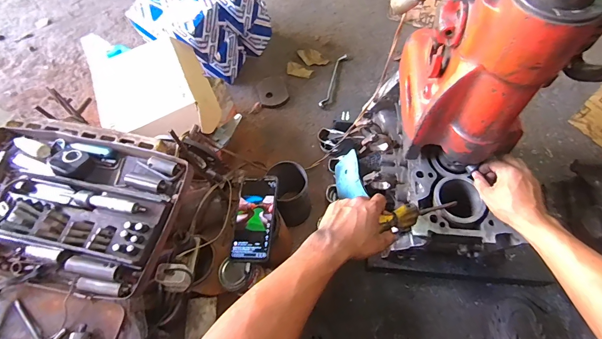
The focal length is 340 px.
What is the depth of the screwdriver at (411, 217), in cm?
56.6
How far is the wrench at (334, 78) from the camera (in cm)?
108.8
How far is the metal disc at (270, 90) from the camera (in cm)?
108.2
